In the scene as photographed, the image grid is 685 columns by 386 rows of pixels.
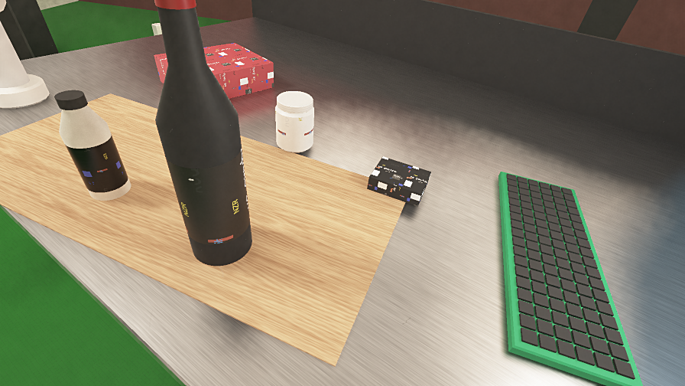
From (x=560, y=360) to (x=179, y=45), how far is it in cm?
47.9

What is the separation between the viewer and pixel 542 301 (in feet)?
1.338

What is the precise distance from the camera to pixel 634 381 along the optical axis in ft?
1.135

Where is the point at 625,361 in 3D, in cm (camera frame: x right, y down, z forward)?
(30.6, 18.1, 36.1)

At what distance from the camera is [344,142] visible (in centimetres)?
68.5

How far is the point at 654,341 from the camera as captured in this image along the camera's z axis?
0.400 metres

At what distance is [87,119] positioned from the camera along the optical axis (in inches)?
16.77

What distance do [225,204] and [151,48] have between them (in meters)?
0.881

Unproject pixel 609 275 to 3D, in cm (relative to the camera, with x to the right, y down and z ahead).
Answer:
(37.8, 11.6, 47.3)

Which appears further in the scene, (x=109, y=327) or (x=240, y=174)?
(x=109, y=327)

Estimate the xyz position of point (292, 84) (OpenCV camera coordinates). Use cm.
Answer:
(-13.2, -28.6, 88.5)

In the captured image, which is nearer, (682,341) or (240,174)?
(240,174)

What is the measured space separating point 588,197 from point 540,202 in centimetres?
13.3

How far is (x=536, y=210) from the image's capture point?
544 millimetres

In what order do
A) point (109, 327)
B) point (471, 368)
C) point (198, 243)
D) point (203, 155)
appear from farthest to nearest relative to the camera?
point (109, 327)
point (198, 243)
point (471, 368)
point (203, 155)

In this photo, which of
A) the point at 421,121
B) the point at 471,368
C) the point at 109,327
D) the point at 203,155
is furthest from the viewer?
the point at 109,327

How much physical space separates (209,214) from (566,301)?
0.438 m

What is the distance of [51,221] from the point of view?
45.0 cm

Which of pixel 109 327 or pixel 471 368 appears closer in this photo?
pixel 471 368

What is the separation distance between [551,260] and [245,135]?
0.564m

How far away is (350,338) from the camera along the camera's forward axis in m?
0.367

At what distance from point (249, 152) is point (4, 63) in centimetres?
49.8

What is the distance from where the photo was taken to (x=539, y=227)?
516 mm
